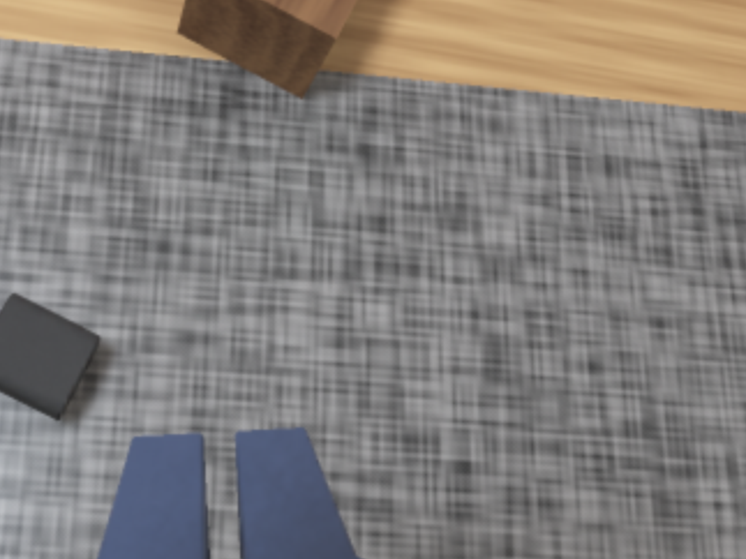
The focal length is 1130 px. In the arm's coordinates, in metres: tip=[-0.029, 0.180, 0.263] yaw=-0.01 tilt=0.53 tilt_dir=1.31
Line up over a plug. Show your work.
Plug: pixel (28, 354)
Where the gripper would land: (115, 528)
Error right in the picture: about -0.025 m
Error up in the picture: about 0.048 m
Picture right, in the arm's axes = (cos(yaw), sin(yaw)) = (cos(-0.01), sin(-0.01)) = (1.000, -0.010)
Picture up, in the arm's axes = (-sin(yaw), cos(yaw)) = (0.010, 1.000)
Move = error right * picture right + error up * picture up = -0.025 * (1.000, -0.010) + 0.048 * (0.010, 1.000) = (-0.025, 0.048) m
New position = tip + move = (-0.029, 0.180) + (-0.025, 0.048) = (-0.054, 0.228) m
Distance to move = sqrt((-0.025)^2 + 0.048^2) = 0.054 m
Lined up before the move (within 0.02 m)? 0.054 >= 0.02, so no
